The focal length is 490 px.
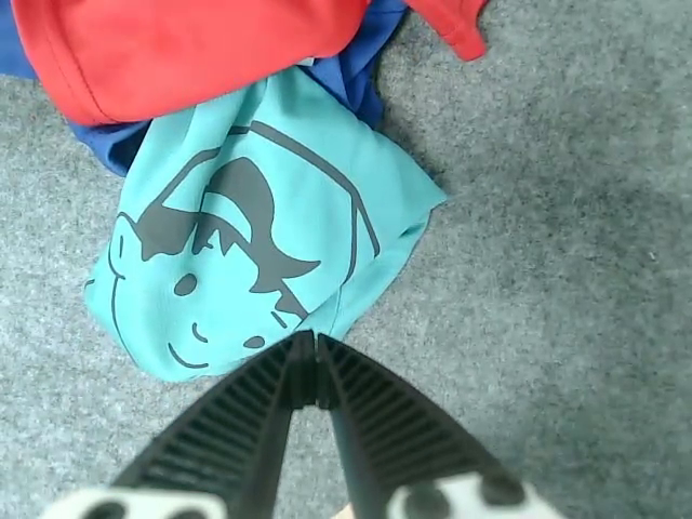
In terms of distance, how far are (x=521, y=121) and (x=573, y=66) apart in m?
0.034

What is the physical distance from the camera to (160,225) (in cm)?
19.3

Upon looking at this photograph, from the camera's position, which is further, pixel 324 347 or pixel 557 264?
pixel 557 264

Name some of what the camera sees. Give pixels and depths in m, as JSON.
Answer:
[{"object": "blue shirt", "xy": [362, 75], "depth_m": 0.220}, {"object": "red shirt", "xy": [196, 44], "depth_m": 0.176}, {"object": "teal shirt", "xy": [248, 237], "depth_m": 0.205}]

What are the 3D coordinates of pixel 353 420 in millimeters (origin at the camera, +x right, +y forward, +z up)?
(2, 97, -32)

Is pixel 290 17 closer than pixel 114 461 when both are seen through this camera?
Yes

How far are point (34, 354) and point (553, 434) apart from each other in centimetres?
28.1

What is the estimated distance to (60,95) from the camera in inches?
7.35

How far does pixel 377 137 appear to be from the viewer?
0.208 metres

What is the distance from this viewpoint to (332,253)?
203 millimetres

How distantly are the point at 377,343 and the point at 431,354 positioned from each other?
0.091 ft

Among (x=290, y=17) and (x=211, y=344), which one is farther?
(x=211, y=344)

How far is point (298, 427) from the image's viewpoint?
0.850 feet

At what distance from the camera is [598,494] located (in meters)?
0.245

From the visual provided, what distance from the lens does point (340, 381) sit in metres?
0.110

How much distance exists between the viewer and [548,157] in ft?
0.777

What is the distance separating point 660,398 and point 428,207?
0.488 feet

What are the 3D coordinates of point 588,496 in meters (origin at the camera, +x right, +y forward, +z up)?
(0.123, 0.246, -0.119)
